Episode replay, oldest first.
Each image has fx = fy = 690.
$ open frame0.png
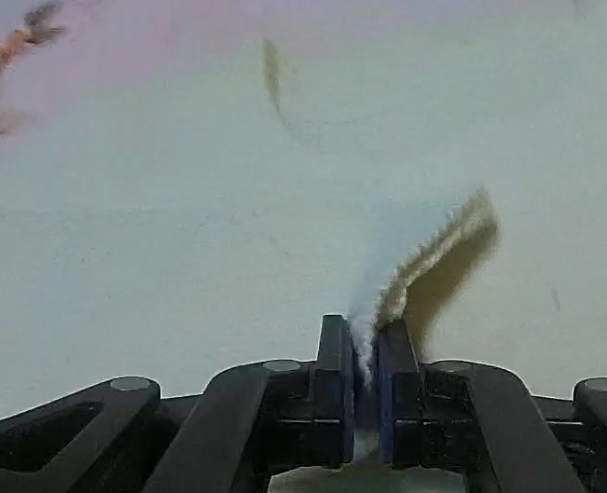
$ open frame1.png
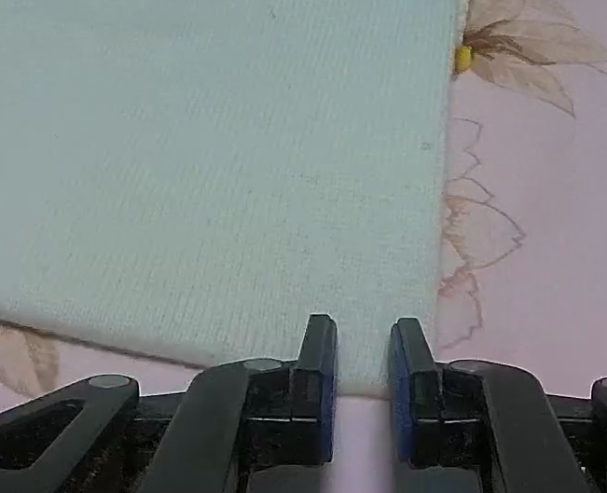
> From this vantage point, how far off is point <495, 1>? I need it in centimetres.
From the lens, point <495, 1> is about 24.3 centimeters away.
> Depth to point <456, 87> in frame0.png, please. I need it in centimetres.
Point <456, 87> in frame0.png appears at a camera distance of 23.5 centimeters.
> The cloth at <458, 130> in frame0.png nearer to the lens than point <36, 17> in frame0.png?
yes
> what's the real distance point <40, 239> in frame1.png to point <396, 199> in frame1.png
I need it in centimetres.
Going straight from point <40, 239> in frame1.png to point <396, 199> in frame1.png covers 9.7 centimeters.
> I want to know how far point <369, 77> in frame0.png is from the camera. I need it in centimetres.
Relative to the camera, point <369, 77> in frame0.png sits at a depth of 25.9 centimeters.
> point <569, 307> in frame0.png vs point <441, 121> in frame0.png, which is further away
Between point <569, 307> in frame0.png and point <441, 121> in frame0.png, the more distant from the lens is point <441, 121> in frame0.png.
